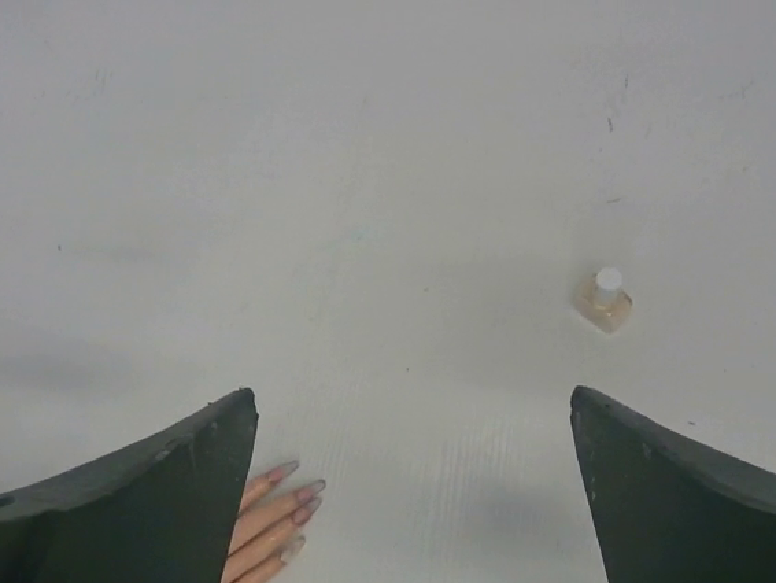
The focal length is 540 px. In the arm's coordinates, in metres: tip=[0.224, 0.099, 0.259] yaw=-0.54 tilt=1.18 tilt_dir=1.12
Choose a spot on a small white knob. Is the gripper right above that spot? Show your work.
Small white knob: at (610, 281)
Where the gripper would land: (495, 458)
Gap right in the image: about 0.088 m
Gap up in the image: about 0.118 m
Image right, in the arm's axes = (cos(yaw), sin(yaw)) = (cos(-0.54), sin(-0.54)) = (0.858, -0.514)
Image up, in the arm's axes = (-sin(yaw), cos(yaw)) = (0.514, 0.858)
Move = gap right * image right + gap up * image up = 0.088 * (0.858, -0.514) + 0.118 * (0.514, 0.858) = (0.136, 0.056) m
Goal = tip + move = (0.224, 0.099) + (0.136, 0.056) = (0.360, 0.155) m
Length of the move = sqrt(0.136^2 + 0.056^2) = 0.147 m
Lined up (within 0.02 m)? 0.147 >= 0.02, so no
